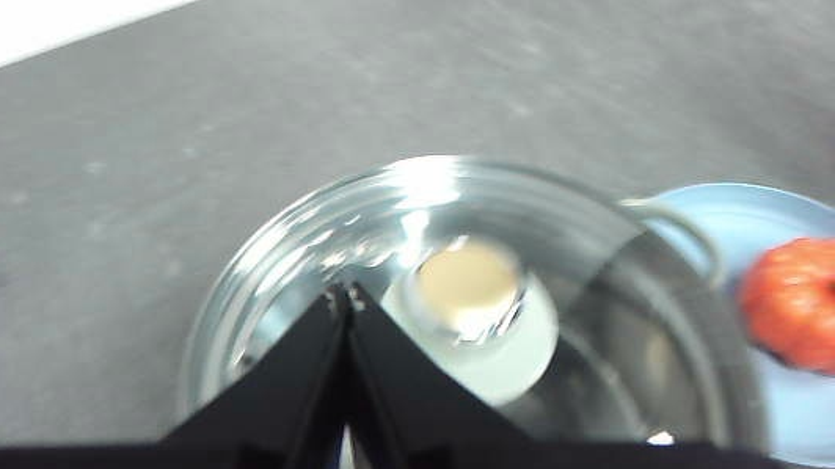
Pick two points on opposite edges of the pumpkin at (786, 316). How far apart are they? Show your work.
True size ≈ 7.0 cm
Endpoints: (786, 243), (786, 363)
Apparent size = 363 − 243 = 120 px
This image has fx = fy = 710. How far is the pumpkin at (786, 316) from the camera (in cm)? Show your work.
Depth = focal length × true size ÷ apparent size = 710 × 7.0 ÷ 120 = 41.4 cm
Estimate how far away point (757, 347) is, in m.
0.438
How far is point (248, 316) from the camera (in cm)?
34.9
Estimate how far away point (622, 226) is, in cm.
35.8
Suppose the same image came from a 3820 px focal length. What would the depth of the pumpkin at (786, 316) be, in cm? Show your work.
Depth = focal length × true size ÷ apparent size = 3820 × 7.0 ÷ 120 = 222.8 cm
